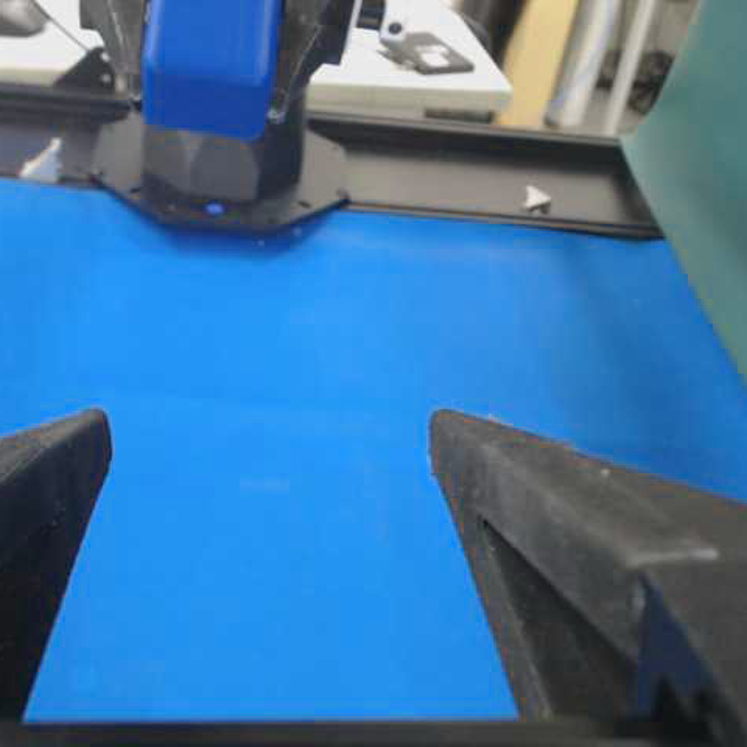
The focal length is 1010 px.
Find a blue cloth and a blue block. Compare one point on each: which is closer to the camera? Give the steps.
Blue cloth: pixel (270, 571), depth ~ 50.7 cm
Blue block: pixel (212, 53), depth ~ 30.9 cm
Comparison: 30.9 < 50.7
Answer: blue block
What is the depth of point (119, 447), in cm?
56.2
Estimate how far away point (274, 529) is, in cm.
52.9
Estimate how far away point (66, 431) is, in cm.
13.6
